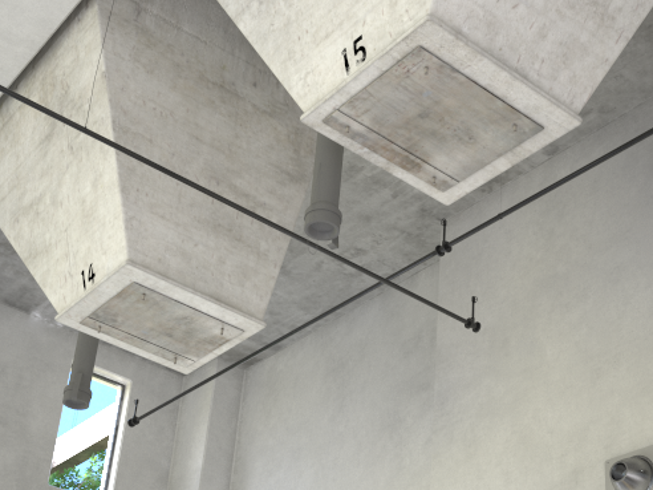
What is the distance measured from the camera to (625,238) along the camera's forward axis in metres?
9.95

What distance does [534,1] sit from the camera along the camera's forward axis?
655 cm

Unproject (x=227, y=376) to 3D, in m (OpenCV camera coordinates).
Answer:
(-1.29, 1.71, 15.05)

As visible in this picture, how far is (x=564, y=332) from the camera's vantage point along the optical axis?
396 inches

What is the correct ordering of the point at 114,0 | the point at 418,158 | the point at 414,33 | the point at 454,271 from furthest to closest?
the point at 454,271 → the point at 114,0 → the point at 418,158 → the point at 414,33

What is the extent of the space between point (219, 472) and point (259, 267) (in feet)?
19.9

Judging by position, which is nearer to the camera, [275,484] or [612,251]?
[612,251]

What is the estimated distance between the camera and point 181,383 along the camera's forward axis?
50.9 ft

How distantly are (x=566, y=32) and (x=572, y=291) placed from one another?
12.9 feet

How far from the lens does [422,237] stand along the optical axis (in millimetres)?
12475

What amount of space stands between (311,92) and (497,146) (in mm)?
1136

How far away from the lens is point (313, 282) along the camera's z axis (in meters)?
13.4

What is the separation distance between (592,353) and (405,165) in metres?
3.30

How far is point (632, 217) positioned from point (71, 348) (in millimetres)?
7604

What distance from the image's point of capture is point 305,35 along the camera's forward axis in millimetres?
7083

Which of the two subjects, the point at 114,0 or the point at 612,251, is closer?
the point at 114,0

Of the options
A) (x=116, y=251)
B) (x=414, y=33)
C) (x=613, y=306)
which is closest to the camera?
(x=414, y=33)

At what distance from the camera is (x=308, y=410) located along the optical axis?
44.8 ft

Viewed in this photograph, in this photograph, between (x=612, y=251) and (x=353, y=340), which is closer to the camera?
(x=612, y=251)

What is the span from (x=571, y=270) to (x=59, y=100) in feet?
15.0

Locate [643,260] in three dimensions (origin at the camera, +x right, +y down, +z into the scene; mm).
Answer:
(2588, 142, 9675)

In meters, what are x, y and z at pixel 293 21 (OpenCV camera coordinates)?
(-0.20, -1.31, 7.19)

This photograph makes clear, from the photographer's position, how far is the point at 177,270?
8429 millimetres
